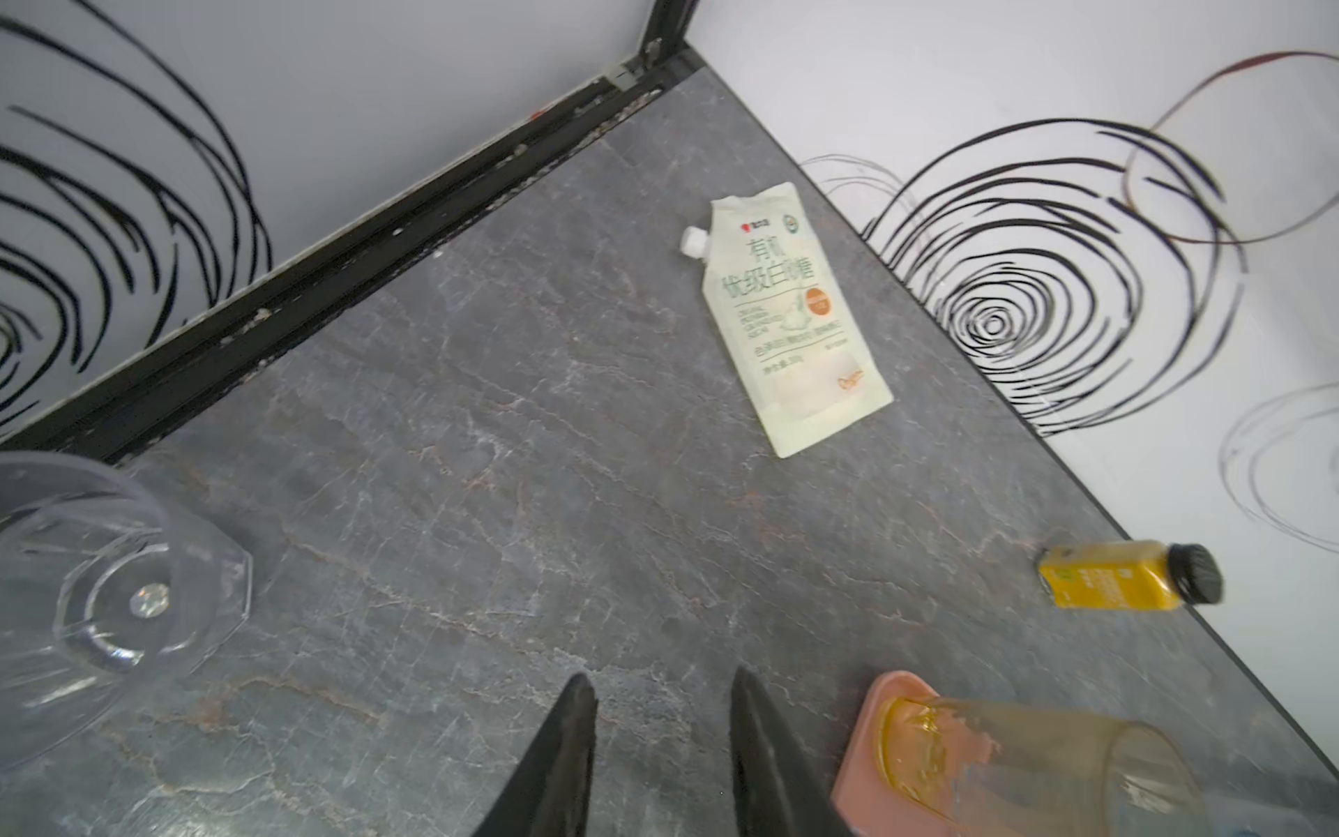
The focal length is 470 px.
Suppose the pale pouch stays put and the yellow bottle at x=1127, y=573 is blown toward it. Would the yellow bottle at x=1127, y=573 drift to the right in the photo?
No.
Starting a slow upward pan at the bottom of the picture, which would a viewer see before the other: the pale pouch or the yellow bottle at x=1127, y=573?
The yellow bottle.
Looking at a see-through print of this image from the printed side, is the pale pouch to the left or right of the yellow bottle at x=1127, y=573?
Left.
